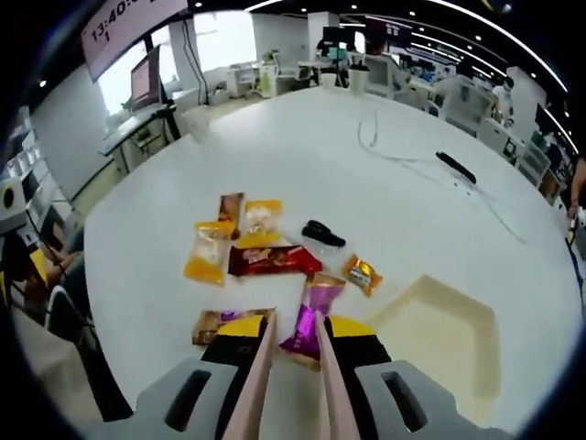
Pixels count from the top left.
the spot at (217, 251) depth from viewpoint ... 20 centimetres
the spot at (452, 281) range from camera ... 17 centimetres
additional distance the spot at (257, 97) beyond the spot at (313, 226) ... 312 centimetres
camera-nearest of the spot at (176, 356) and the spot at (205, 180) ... The spot at (176, 356)
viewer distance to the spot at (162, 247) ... 22 centimetres
